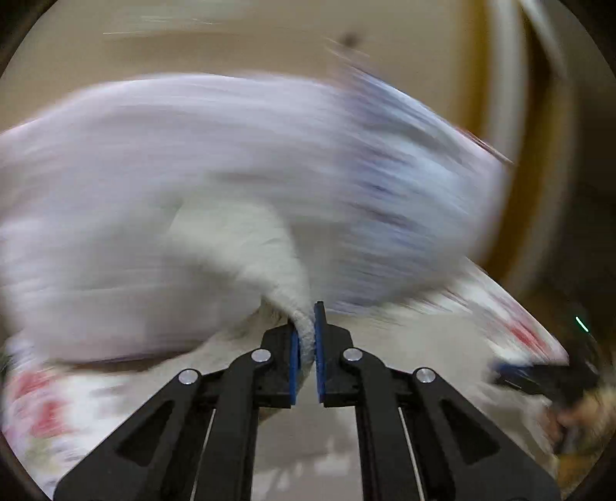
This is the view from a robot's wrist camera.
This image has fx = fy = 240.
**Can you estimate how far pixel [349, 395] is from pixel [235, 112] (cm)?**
18.1

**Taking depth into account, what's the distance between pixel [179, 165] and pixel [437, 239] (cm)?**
34.5

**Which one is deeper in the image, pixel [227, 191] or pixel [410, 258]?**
pixel [410, 258]

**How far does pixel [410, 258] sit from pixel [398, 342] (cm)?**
12.0

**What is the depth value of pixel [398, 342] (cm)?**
29.8

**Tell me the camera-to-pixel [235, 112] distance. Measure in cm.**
14.6

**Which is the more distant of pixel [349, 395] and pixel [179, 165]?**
pixel [179, 165]

